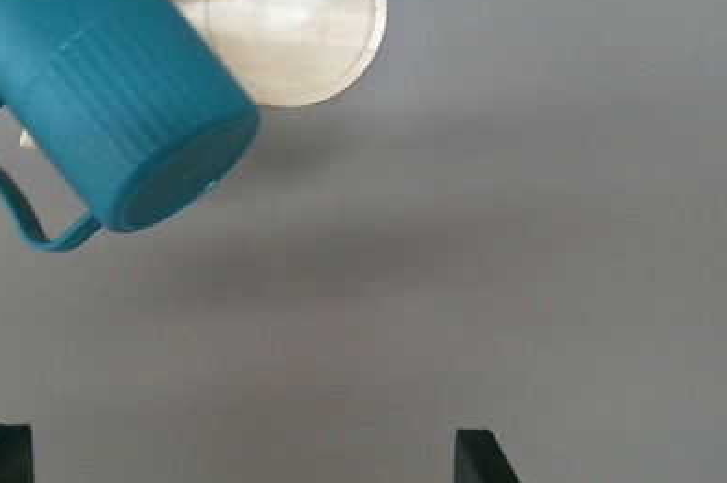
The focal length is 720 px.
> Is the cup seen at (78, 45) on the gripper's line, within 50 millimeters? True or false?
false
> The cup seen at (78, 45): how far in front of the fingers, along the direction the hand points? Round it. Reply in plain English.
Only counting the approach direction, the cup seen at (78, 45) is forward of the fingertip plane by 4 inches.
